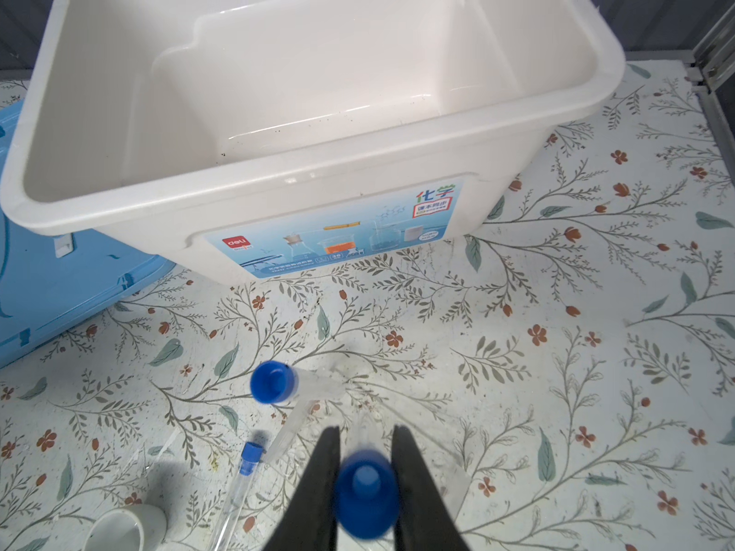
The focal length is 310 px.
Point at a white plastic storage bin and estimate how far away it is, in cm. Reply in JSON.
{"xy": [278, 136], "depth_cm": 37.3}
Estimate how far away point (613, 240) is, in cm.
29.9
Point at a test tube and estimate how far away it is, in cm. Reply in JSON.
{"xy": [228, 519], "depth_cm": 24.6}
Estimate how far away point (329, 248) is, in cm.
26.2
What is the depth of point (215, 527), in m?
0.246
